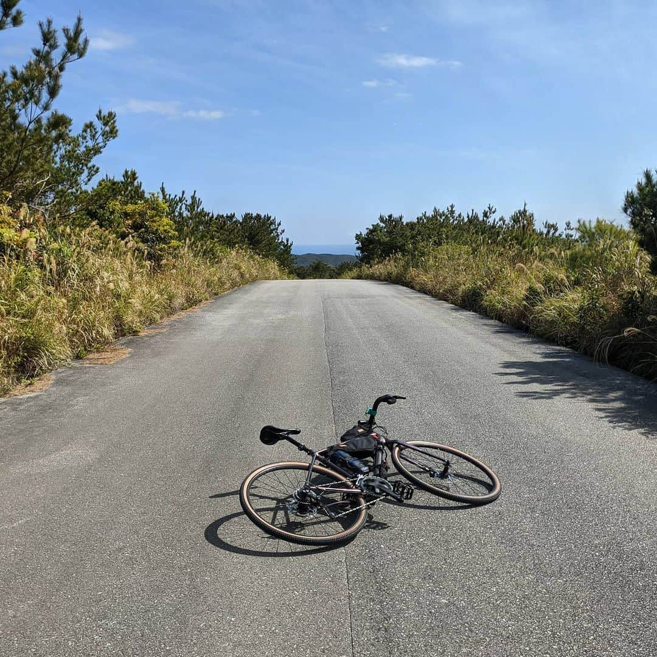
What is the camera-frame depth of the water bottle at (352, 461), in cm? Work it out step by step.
Opposite edges: (330, 454), (369, 470)
Actual size across the line of sight ~ 28.1 cm
Size in pixels = sqrt((369 - 330)**2 + (470 - 454)**2) = 42 px
Focal length ~ 600 px
Depth = focal length * actual size / size in pixels = 600 * 28.1 / 42 = 401.4 cm
